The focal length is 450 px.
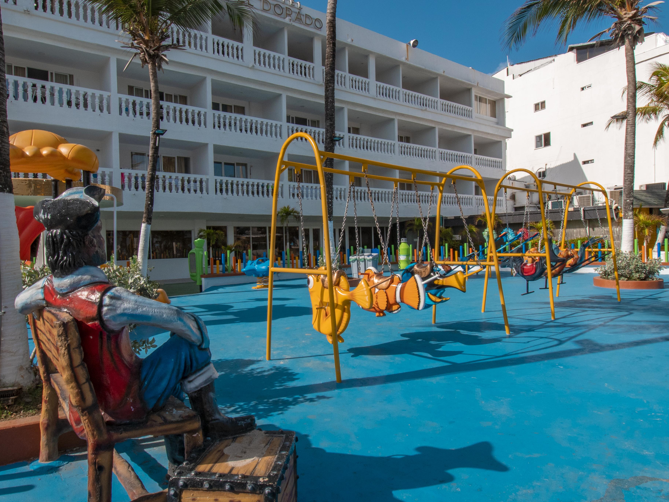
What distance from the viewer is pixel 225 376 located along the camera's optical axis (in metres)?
4.73

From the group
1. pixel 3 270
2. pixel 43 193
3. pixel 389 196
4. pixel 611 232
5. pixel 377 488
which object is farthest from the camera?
pixel 389 196

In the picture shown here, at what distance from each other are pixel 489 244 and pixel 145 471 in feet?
17.6

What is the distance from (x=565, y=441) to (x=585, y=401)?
3.10 ft

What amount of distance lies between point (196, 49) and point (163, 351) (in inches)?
597

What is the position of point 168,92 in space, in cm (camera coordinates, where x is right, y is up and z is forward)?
(-612, 581, 1629)

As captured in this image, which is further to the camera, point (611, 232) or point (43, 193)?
point (611, 232)

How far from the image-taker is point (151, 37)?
8.96 metres

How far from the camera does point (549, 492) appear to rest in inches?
101

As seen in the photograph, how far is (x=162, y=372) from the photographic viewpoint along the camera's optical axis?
2.10 meters

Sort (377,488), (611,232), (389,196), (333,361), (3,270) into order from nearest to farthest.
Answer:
(377,488) < (3,270) < (333,361) < (611,232) < (389,196)

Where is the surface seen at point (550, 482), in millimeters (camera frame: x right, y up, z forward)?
(1245, -1343, 2653)

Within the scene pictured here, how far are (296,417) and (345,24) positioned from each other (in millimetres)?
19333

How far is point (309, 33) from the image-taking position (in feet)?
60.8

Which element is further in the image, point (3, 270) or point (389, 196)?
point (389, 196)

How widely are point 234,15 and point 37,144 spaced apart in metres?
6.52

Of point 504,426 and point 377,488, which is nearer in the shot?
point 377,488

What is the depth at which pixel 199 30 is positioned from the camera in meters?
15.9

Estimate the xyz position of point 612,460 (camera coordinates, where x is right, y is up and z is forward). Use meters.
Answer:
(1.76, -1.33, 2.92)

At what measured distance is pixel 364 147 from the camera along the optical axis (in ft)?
63.1

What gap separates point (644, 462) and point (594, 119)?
2968 cm

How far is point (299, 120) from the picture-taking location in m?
20.3

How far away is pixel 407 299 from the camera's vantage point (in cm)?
518
